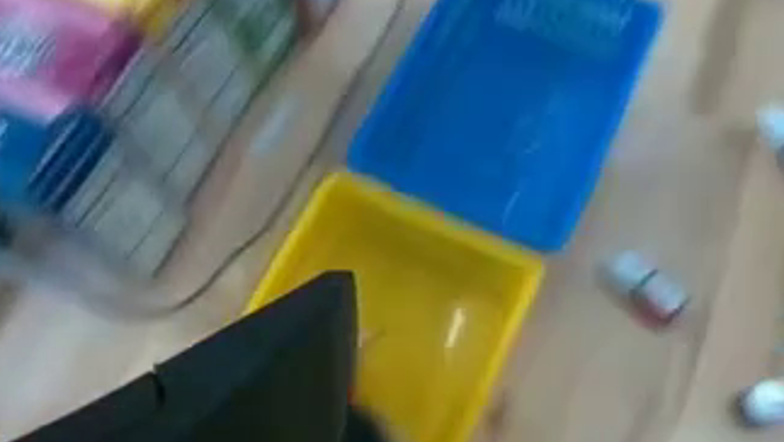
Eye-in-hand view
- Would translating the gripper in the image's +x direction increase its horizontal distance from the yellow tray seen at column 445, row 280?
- yep
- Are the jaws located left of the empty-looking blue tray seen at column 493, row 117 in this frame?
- nope
